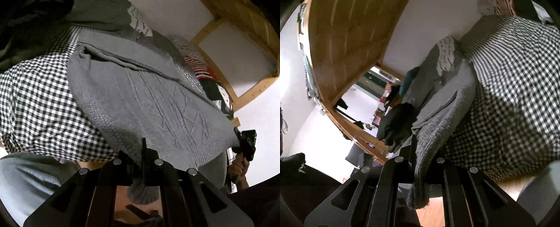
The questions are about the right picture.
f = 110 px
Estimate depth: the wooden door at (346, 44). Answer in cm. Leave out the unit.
64

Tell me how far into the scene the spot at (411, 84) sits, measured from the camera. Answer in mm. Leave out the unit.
1224

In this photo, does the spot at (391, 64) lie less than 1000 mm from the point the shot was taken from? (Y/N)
N

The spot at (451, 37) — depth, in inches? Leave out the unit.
40

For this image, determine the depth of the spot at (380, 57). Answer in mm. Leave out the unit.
1482

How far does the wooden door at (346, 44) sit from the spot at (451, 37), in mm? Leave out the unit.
1137

